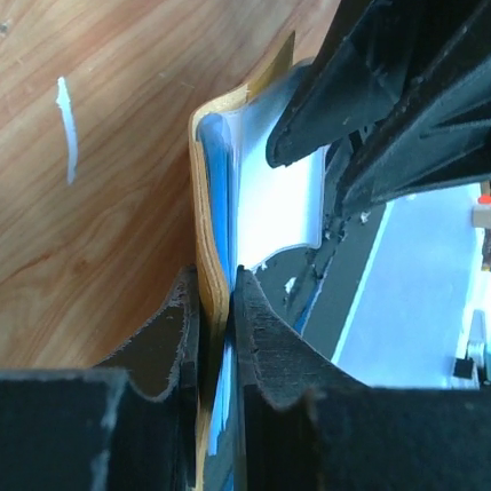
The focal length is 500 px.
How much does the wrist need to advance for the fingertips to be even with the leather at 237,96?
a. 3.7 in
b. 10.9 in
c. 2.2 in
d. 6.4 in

c

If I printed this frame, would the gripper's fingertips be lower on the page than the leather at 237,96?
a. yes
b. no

a

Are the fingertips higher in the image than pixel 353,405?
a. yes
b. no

a

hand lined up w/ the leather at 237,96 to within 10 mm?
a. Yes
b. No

b

